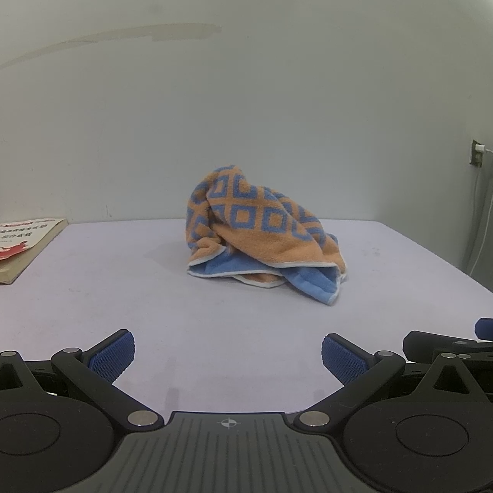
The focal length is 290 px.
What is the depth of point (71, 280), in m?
0.378
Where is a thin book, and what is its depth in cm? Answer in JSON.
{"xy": [4, 250], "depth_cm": 38.9}
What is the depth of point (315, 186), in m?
0.652
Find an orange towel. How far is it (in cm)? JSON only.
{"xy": [262, 231], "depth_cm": 38.1}
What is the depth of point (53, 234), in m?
0.516
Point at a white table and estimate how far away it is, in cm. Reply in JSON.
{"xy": [123, 300], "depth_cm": 34.4}
